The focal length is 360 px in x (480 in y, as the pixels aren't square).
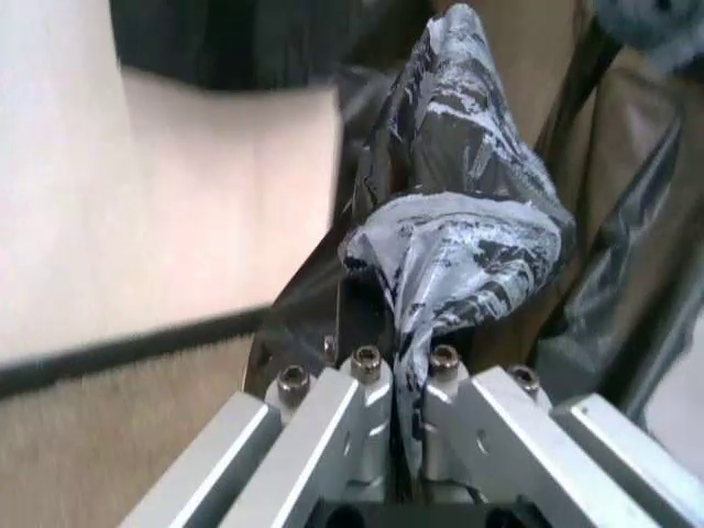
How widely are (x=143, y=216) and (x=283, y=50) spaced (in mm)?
261

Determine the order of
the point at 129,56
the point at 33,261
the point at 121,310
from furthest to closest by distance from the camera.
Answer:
1. the point at 121,310
2. the point at 33,261
3. the point at 129,56

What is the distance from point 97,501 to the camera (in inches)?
19.24

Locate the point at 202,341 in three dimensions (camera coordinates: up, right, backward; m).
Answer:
(-0.105, -0.275, -0.659)

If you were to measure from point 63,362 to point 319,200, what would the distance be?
1.450ft

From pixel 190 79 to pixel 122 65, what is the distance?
0.238 ft

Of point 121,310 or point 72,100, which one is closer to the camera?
point 72,100

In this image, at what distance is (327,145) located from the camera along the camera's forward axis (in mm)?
563

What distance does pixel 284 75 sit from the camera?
40.8 cm

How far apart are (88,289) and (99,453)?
0.185m

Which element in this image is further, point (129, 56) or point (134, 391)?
point (134, 391)

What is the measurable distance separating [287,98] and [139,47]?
0.190 meters

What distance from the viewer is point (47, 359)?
0.528 m

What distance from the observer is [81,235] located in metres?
0.458

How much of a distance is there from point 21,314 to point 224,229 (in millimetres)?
276

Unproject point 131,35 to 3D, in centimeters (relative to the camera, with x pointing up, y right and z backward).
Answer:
(16.7, -21.3, -34.1)

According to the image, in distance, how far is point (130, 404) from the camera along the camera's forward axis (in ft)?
1.886

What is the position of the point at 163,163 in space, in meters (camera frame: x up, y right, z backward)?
(0.100, -0.243, -0.458)

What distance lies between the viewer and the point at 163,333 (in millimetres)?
607

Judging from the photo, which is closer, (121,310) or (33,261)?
(33,261)

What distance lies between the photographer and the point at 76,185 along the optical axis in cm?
42.3

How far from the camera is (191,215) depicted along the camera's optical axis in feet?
1.697

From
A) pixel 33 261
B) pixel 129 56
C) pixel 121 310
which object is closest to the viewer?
pixel 129 56
